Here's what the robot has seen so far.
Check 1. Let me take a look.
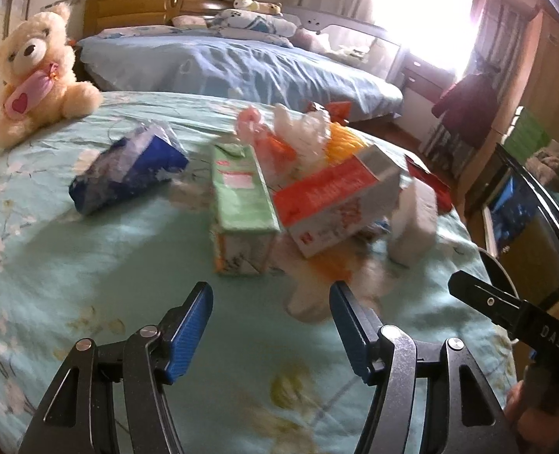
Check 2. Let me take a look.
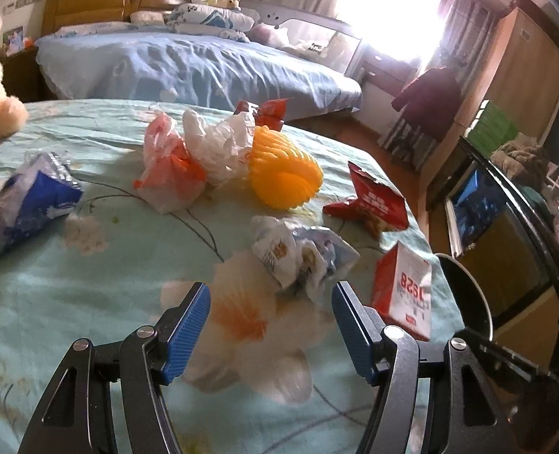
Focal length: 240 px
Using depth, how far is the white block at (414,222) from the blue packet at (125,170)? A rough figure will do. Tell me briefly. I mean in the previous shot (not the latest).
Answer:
Looks like 9 inches.
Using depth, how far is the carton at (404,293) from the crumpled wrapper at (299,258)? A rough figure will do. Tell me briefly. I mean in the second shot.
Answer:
It's about 4 inches.
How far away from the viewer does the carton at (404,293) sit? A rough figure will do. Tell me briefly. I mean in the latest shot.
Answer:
Somewhere near 6 inches.
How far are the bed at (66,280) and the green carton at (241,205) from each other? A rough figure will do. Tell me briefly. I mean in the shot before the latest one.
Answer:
roughly 5 inches
